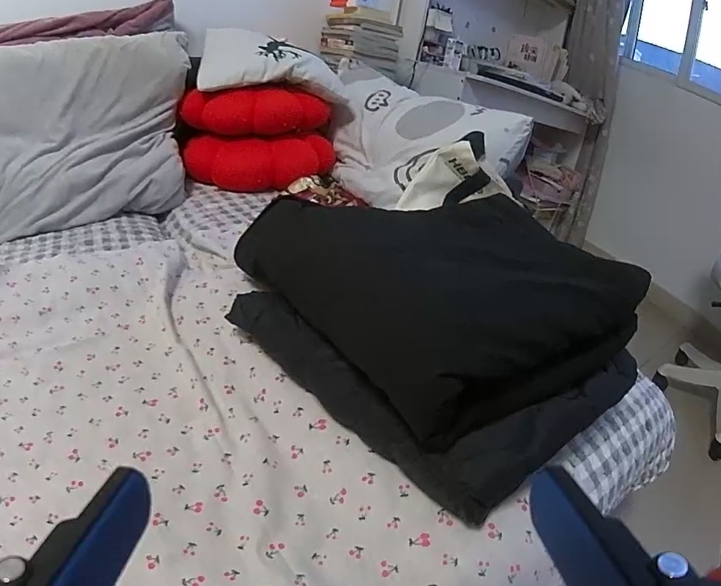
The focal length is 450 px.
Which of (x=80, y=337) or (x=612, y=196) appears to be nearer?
(x=80, y=337)

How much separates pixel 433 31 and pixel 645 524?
1.796 m

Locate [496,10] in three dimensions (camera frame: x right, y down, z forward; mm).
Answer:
(671, -1408, 1862)

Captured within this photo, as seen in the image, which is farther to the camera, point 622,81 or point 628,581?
point 622,81

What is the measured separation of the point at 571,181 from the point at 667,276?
2.425 feet

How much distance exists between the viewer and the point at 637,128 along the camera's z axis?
2.058 m

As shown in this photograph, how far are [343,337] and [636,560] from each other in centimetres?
33.0

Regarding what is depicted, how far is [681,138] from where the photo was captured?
73.72 inches

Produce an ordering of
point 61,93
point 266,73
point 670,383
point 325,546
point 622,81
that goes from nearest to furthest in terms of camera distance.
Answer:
point 325,546, point 61,93, point 266,73, point 670,383, point 622,81

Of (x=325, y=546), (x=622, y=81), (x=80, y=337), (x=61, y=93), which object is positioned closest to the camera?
(x=325, y=546)

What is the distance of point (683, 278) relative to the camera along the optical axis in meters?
2.007

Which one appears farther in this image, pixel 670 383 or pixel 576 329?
pixel 670 383

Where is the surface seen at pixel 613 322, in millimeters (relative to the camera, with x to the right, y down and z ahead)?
(248, 22, 397)

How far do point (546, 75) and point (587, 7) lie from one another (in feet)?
1.695

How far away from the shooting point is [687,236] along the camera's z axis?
1959mm

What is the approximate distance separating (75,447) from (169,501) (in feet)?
0.441

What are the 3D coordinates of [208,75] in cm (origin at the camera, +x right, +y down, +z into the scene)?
(-34.9, -52.9, 95.6)

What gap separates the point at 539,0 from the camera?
6.354ft

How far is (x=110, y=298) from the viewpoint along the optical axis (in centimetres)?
59.9

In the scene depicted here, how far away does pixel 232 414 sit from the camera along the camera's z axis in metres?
0.474

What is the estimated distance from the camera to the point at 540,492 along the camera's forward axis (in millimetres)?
101

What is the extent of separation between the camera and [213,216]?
890mm

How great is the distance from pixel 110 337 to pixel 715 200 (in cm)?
256.8
